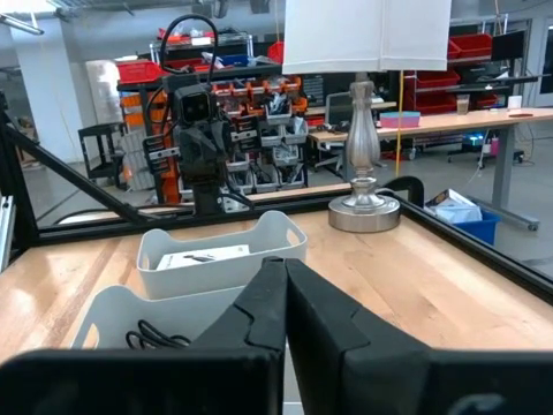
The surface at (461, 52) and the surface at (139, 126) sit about 324 centimetres from each other.
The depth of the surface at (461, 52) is 387 centimetres.
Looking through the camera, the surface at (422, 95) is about 394 centimetres away.
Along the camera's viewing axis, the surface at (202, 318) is 38 centimetres out.
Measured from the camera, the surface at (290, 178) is 229 centimetres away.
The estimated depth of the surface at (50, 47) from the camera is 403 centimetres.
